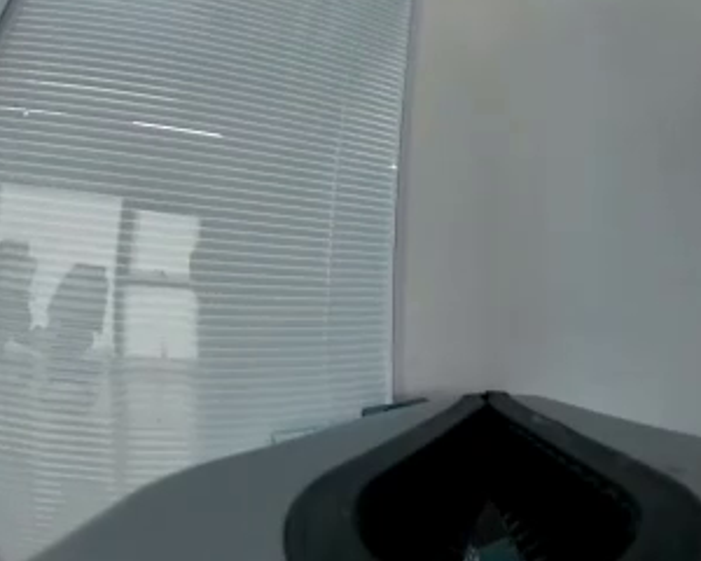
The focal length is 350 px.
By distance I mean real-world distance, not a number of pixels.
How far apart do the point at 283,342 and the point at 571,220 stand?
2.225 feet

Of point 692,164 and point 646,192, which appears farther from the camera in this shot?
point 646,192

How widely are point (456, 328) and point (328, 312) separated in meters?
0.33

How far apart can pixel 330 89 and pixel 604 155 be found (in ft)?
2.12

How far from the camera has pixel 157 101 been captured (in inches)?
27.53

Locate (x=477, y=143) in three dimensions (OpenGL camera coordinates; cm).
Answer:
(34.1, 38.5, -89.1)

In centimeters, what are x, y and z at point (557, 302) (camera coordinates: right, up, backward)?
(44.9, -6.1, -69.2)

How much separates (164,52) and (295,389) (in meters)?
0.78

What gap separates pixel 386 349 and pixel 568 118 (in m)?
0.70

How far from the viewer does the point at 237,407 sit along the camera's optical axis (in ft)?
2.51

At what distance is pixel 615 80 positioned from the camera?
0.51 metres

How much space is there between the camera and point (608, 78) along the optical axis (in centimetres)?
52.6

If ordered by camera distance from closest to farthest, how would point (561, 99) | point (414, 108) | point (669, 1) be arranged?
point (669, 1) → point (561, 99) → point (414, 108)

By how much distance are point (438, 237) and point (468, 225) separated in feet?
0.33

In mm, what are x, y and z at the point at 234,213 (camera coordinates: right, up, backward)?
(-244, 133, -757)

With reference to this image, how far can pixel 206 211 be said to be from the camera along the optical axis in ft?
2.44

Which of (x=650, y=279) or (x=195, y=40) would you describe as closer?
(x=650, y=279)

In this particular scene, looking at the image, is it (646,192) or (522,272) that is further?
(522,272)

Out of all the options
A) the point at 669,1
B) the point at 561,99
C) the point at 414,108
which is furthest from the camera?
the point at 414,108

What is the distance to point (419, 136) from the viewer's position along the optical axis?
0.85m

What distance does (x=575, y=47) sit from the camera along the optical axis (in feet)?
1.98

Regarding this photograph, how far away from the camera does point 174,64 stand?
70.1 cm

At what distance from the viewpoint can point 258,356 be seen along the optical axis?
77.6 centimetres
